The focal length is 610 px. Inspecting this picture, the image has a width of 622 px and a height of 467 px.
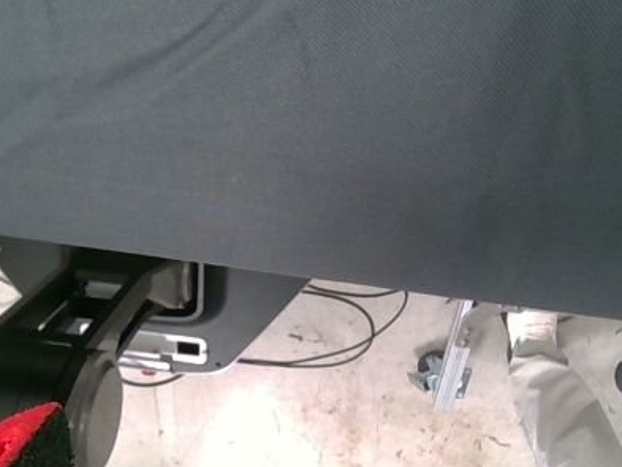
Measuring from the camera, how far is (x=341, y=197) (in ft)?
0.71

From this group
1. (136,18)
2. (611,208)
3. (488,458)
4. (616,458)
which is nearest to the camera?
(136,18)

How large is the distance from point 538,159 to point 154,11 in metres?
0.13

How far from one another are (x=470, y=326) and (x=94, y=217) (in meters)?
1.13

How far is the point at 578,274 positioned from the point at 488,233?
1.56 inches

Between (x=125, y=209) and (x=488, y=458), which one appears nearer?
(x=125, y=209)

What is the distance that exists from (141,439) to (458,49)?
1630 mm

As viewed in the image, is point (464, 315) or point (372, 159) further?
point (464, 315)

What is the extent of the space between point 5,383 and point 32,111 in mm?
376

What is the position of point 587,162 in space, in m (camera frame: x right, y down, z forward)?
(0.092, -0.023, 0.204)

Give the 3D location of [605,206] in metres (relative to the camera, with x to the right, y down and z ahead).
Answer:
(0.102, -0.009, 0.212)

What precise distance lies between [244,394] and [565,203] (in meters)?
1.37

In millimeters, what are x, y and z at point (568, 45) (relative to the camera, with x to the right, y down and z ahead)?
(77, -56, 185)

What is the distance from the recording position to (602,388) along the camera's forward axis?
142.6cm

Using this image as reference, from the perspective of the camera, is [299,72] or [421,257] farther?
[421,257]

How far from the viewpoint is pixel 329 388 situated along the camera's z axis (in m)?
1.46

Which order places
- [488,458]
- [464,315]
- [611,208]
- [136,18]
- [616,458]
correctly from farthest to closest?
[488,458] > [464,315] > [616,458] > [611,208] > [136,18]

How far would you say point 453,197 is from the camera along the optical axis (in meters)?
0.21

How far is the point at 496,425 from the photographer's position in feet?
4.89

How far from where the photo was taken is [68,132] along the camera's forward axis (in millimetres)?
211

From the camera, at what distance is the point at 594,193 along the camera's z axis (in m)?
0.21

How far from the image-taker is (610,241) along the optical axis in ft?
0.72

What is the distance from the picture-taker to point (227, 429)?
5.129ft
